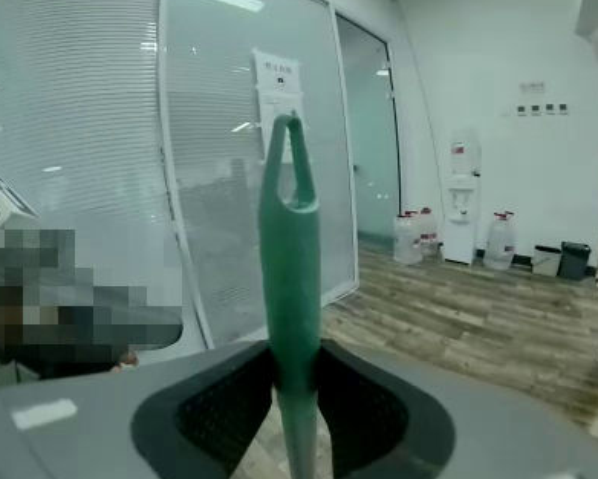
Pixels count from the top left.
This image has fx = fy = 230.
The point at (x=129, y=94) has a depth from the camera of 76.3 centimeters.
The broom at (x=294, y=276) and the point at (x=221, y=250) are 116.7 centimeters apart.
The straight-line distance between the point at (x=283, y=329) and the point at (x=500, y=221) is 246.6 centimeters.
